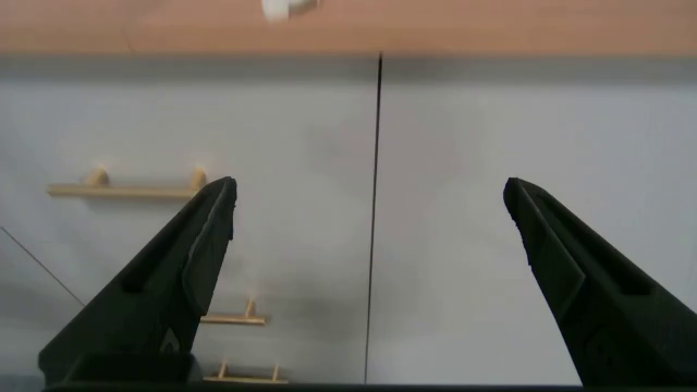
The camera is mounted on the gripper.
Which is nearest the camera out of the point at (393, 221) and the point at (244, 286)?
the point at (393, 221)
Which is nearest the camera out of the point at (34, 35) and the point at (83, 252)?
the point at (34, 35)
Which is nearest the camera out of the point at (59, 258) and the point at (24, 64)?
the point at (24, 64)
depth from camera for the point at (338, 232)
Use metres.
0.401 metres
Please give distance of the point at (59, 258) from the point at (34, 35). Use metres.
0.313 metres
Work out how far the point at (83, 252) is from the point at (244, 286). Use metres.
0.197 metres
